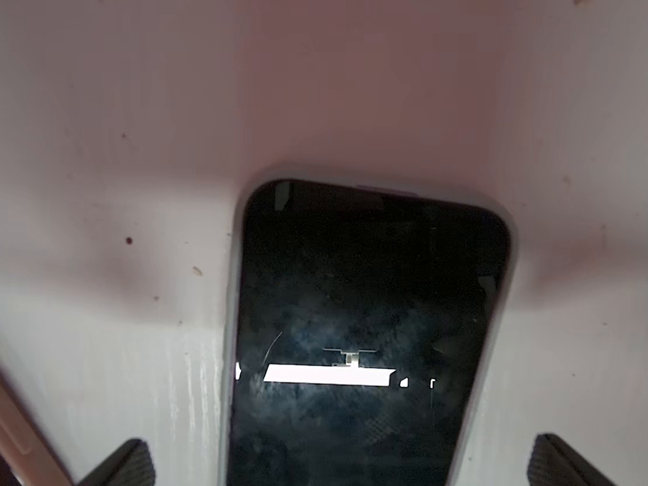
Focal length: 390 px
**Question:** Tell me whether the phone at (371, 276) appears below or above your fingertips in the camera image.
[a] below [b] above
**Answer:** [b] above

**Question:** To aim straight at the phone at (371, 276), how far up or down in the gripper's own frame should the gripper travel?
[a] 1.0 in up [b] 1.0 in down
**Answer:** [a] 1.0 in up

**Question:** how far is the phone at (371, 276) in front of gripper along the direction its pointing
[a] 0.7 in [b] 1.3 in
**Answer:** [b] 1.3 in

